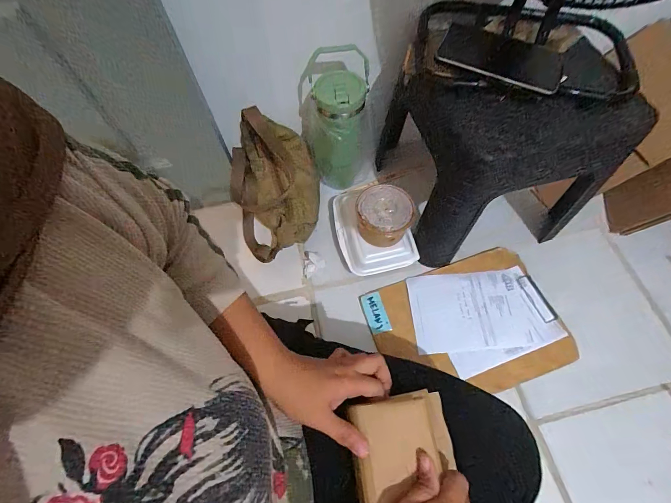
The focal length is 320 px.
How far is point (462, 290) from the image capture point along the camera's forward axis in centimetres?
61.3

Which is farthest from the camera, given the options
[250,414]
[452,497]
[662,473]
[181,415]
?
[662,473]

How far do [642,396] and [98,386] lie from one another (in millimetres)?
760

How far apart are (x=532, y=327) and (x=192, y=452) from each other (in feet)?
1.982

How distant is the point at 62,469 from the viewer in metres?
0.124

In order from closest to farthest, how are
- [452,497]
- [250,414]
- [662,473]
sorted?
1. [250,414]
2. [452,497]
3. [662,473]

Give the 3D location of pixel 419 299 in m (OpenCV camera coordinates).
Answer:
(0.159, 0.091, 0.609)

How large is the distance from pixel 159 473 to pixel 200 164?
23.22 inches

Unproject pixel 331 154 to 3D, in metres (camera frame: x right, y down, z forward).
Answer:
(-0.007, -0.190, 0.630)

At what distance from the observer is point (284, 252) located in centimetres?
66.0

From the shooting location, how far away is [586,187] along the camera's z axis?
63.1cm

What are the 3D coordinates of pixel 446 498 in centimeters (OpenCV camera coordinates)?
(9.1, 20.3, 26.4)

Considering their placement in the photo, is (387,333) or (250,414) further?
(387,333)

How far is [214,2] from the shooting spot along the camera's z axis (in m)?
0.482

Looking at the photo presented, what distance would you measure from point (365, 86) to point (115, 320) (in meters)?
0.503

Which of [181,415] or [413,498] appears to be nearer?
[181,415]

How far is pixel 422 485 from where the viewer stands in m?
0.273

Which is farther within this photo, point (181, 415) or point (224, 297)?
point (224, 297)

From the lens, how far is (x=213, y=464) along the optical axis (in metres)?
0.170

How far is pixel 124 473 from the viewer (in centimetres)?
13.6

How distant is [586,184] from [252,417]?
2.389 ft

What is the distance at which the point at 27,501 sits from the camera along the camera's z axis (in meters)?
0.120

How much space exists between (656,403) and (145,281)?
0.765 m
